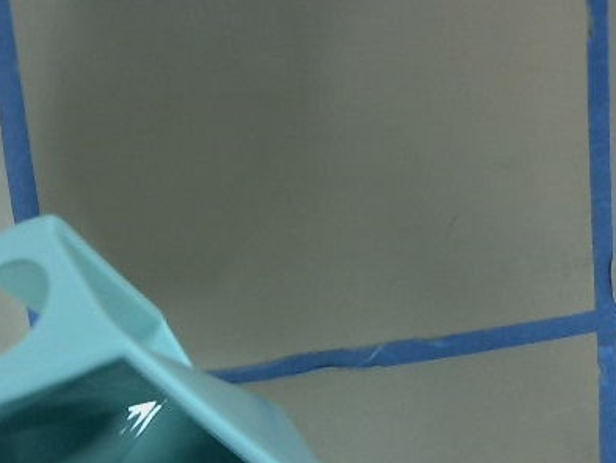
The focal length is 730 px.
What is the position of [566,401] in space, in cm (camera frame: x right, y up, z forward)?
(11.7, -7.7, 33.5)

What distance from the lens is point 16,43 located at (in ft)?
0.867

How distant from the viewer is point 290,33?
0.941ft

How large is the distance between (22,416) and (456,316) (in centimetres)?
20.3

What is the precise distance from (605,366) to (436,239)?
0.103 meters

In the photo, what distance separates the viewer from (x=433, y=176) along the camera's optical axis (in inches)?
12.12

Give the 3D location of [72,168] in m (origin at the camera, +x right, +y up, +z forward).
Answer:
(-0.090, 0.024, 0.274)

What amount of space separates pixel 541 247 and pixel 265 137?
5.13 inches

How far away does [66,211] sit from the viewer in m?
0.276

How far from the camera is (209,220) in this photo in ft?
0.948

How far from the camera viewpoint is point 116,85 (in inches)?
10.79

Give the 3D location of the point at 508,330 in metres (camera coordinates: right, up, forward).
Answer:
(0.088, -0.044, 0.324)

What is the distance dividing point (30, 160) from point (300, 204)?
0.348 feet

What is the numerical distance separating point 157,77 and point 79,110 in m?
0.032

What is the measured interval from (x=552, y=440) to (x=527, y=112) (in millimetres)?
148

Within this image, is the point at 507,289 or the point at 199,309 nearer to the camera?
the point at 199,309

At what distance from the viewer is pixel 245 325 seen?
0.976ft

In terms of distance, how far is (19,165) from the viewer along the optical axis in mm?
270

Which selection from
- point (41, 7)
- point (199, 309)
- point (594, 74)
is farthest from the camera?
point (594, 74)

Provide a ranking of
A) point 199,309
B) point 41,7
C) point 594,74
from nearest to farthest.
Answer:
1. point 41,7
2. point 199,309
3. point 594,74

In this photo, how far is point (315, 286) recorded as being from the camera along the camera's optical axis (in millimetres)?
302

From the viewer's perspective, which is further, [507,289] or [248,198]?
[507,289]
